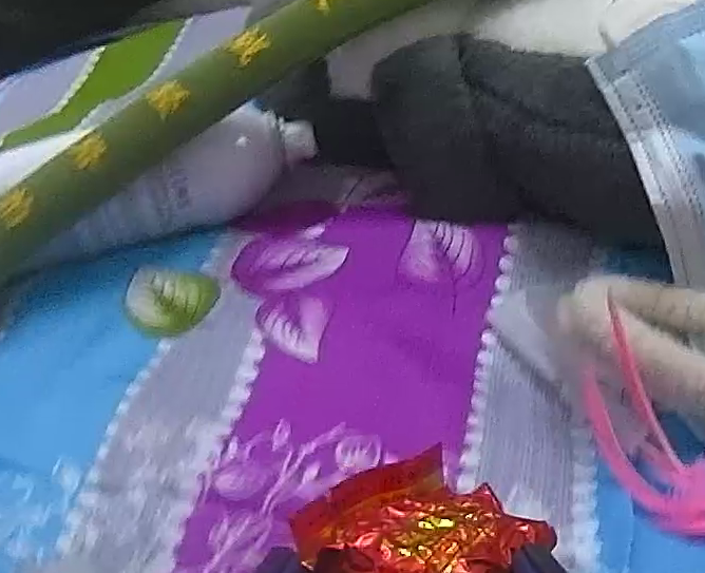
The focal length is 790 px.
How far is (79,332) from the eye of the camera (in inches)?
11.88

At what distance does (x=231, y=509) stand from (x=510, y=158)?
17.0cm

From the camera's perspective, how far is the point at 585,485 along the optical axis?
0.740 ft

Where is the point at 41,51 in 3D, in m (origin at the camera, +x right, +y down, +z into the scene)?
(-0.244, -0.189, 0.564)

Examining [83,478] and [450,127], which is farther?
[450,127]

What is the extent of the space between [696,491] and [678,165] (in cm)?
10.3

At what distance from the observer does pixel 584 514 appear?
0.215 metres

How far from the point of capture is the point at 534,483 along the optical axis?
0.747 feet

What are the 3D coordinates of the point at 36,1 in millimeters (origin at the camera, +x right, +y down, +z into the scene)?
(-242, -223, 541)

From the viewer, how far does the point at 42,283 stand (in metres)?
0.330

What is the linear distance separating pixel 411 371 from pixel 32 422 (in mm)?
138

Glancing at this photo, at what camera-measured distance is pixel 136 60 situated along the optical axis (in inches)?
20.33

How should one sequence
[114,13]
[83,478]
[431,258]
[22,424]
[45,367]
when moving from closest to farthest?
[83,478], [22,424], [45,367], [431,258], [114,13]

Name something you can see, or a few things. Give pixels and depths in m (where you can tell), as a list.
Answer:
- green plush stick (187,83): 0.299 m
- white tube (180,186): 0.327 m
- crumpled red foil wrapper (422,559): 0.138 m
- beige hair tie (686,338)

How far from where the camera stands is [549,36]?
286mm

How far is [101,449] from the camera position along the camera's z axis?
250 millimetres

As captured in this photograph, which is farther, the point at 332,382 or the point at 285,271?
the point at 285,271

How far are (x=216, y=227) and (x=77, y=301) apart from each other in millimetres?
70
